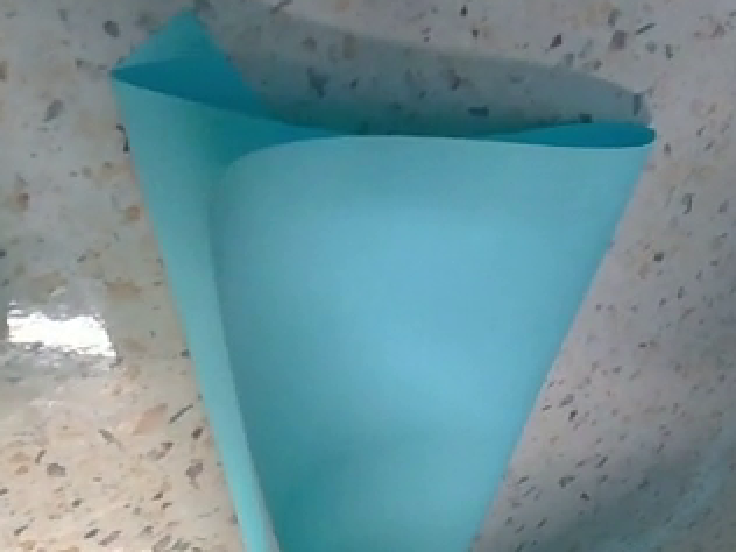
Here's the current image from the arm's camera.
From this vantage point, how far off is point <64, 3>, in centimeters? 8 centimeters
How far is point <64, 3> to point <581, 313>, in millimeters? 104 millimeters
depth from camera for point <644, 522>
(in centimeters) 22 centimeters
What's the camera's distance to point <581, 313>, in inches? 6 inches
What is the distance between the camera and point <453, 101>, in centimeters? 12 centimeters
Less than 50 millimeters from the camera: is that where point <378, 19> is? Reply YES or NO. NO
